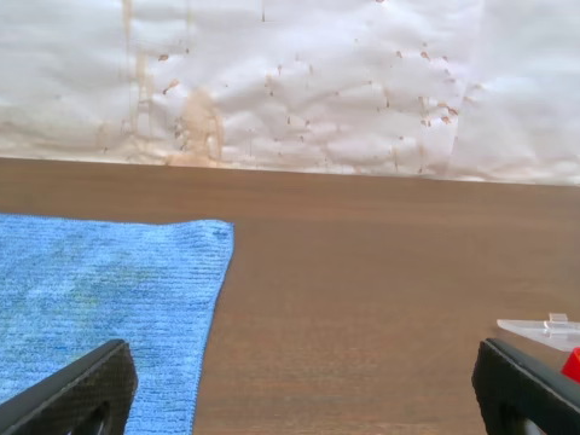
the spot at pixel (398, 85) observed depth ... 568 millimeters
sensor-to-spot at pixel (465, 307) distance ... 369 millimeters
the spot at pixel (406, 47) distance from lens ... 546 millimeters
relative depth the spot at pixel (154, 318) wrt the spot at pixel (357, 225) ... -160 millimeters
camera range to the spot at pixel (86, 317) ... 328 millimeters
